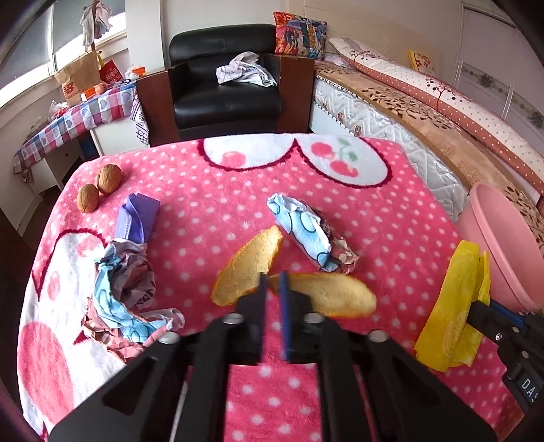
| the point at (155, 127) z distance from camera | 88.6 cm |
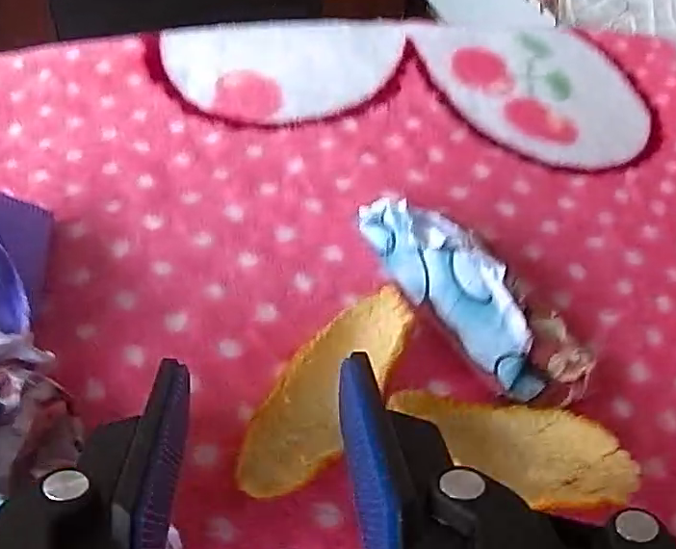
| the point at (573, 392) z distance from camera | 16.3 cm |
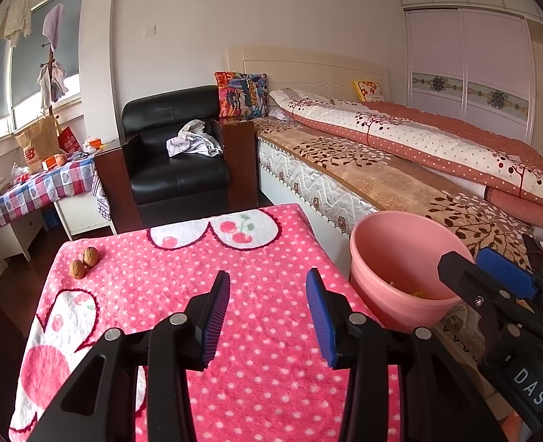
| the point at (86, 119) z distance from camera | 118.6 cm |
